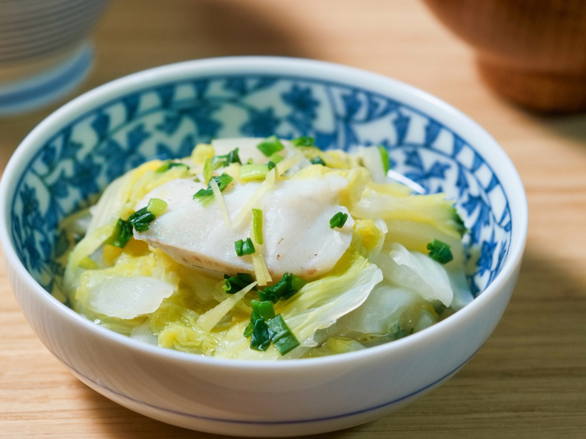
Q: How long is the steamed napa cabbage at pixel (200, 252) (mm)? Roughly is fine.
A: The longest measurement of the steamed napa cabbage at pixel (200, 252) is around 101 mm.
